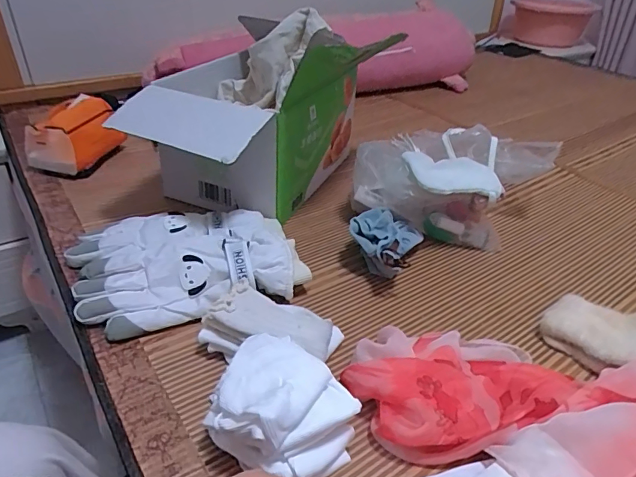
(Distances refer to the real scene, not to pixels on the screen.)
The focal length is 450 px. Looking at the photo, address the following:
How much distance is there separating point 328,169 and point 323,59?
0.925 ft

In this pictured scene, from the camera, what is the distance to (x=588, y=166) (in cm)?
89.8

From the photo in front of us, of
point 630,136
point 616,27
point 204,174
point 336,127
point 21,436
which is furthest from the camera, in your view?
point 616,27

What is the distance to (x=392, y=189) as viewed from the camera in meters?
0.627

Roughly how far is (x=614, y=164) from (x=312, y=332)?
2.637ft

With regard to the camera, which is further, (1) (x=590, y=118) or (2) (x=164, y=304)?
(1) (x=590, y=118)

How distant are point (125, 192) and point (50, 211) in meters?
0.112

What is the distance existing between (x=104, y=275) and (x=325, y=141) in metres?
0.397

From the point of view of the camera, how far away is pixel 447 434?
36.5cm

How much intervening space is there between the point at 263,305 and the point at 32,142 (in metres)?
0.538

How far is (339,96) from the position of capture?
2.396 ft

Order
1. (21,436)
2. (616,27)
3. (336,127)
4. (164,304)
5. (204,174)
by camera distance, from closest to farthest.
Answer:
(21,436), (164,304), (204,174), (336,127), (616,27)

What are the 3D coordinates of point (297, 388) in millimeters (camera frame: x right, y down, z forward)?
(-16, 116, 352)

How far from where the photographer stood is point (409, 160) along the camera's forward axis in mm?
644

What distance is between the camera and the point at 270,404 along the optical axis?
329mm

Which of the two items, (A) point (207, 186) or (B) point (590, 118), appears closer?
(A) point (207, 186)

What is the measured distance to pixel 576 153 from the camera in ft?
3.091

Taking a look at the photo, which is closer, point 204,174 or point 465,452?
point 465,452

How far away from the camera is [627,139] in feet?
3.351

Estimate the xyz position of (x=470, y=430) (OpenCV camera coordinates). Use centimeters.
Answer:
(12.3, 15.5, 36.7)

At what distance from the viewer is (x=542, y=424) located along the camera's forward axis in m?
0.375

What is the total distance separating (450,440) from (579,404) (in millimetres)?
113

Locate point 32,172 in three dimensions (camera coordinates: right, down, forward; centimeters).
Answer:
(-49.4, -11.4, 78.0)
